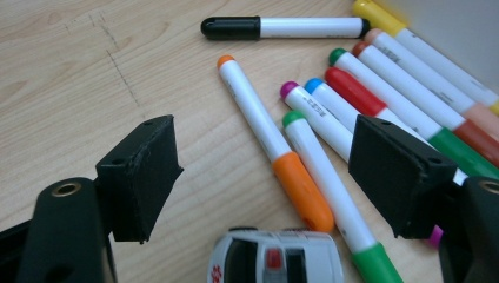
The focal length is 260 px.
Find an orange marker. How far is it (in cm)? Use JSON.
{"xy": [295, 179], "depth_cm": 14.5}
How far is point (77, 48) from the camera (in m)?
0.204
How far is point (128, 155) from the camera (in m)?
0.072
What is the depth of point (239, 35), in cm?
20.3
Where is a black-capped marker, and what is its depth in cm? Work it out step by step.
Position in the image: (255, 27)
Edges: (201, 28), (368, 28)
Span in the image = 368 − 201 = 167 px
Actual span ≈ 13.3 cm
Distance = focal length × actual span / span in the image = 260 × 13.3 / 167 = 20.7 cm
